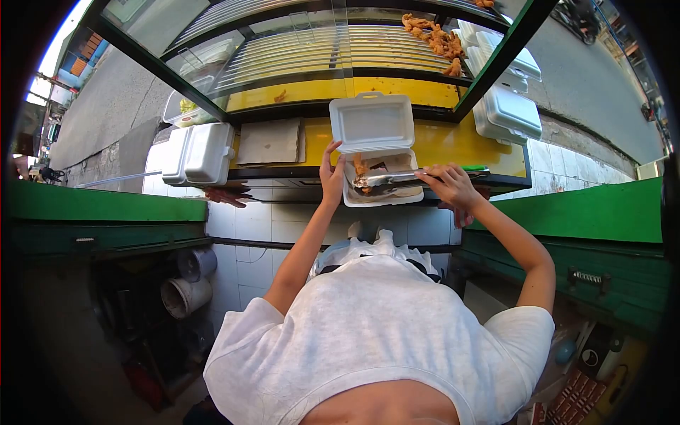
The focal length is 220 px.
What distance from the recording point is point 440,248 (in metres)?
1.326

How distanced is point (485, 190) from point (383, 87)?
1.368ft

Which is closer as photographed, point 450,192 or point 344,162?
point 450,192

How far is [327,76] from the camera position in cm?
56.5

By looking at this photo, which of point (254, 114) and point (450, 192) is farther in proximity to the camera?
point (254, 114)

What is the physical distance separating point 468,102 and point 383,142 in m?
0.234

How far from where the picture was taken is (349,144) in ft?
1.633

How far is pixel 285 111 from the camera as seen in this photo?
1.777ft

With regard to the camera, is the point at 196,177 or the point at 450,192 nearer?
the point at 450,192

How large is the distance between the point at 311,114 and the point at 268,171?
19.3 cm

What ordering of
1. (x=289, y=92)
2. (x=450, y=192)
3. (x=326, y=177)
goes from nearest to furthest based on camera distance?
(x=450, y=192)
(x=326, y=177)
(x=289, y=92)

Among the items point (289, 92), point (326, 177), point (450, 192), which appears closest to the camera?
point (450, 192)

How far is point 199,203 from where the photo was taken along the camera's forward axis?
1300mm

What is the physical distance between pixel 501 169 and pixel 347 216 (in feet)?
3.298

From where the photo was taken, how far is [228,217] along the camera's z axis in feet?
4.654

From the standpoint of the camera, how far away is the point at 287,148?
21.41 inches

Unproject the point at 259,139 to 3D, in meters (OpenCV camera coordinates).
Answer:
(-0.240, -0.194, 0.558)

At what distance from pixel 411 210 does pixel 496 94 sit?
0.987 meters

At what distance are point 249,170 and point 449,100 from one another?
0.587 meters

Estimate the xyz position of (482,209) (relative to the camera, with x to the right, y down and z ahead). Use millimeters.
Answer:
(280, 3, 384)

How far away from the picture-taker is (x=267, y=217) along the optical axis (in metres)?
1.387

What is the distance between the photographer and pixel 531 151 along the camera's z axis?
1.275 metres

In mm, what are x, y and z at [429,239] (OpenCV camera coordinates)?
(534, 199, 1306)
